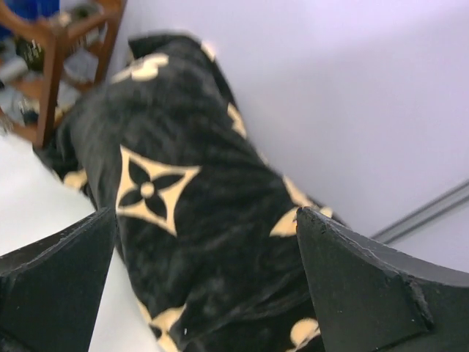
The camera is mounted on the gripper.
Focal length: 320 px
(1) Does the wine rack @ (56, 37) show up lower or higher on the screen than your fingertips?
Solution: Higher
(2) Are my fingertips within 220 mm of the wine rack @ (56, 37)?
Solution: No
